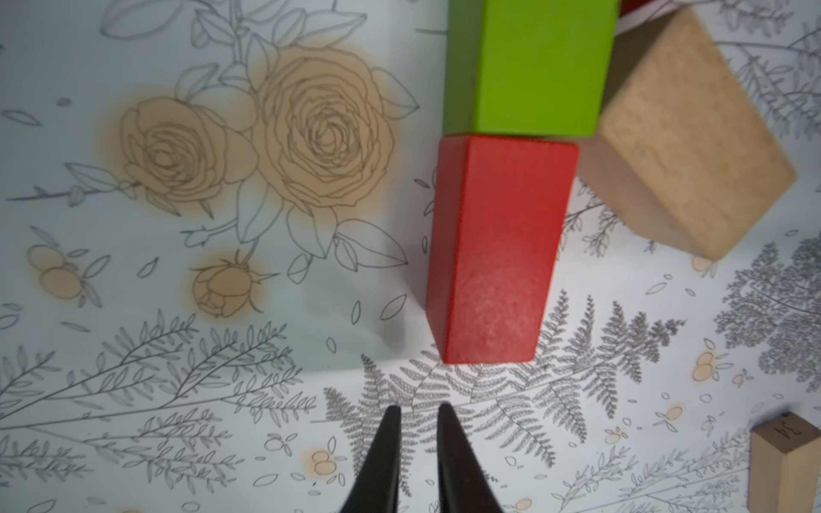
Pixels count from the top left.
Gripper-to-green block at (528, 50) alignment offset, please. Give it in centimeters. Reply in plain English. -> Lining up the fingers on the green block at (528, 50) means moving them 2.3 cm right and 9.6 cm up.
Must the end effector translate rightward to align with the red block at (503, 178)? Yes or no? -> yes
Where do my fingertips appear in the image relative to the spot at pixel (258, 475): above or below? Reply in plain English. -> The fingertips appear above the spot at pixel (258, 475) in the image.
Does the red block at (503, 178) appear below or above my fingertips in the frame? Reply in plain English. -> The red block at (503, 178) appears above the fingertips in the frame.
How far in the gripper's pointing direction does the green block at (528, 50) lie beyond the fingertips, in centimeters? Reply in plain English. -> The approach depth from the fingertips to the green block at (528, 50) is about 0.8 cm.
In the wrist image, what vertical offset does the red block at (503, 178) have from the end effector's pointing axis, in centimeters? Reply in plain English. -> In the wrist camera image, the vertical offset of the red block at (503, 178) from the gripper's pointing line is 7.3 cm up.
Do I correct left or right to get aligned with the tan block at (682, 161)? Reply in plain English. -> Aligning the TCP with the tan block at (682, 161) requires a shift to the right.
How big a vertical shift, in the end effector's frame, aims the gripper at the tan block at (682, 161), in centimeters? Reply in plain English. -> In the eye-in-hand camera, the up/down gap between the gripper's aim and the tan block at (682, 161) is 7.5 cm up.
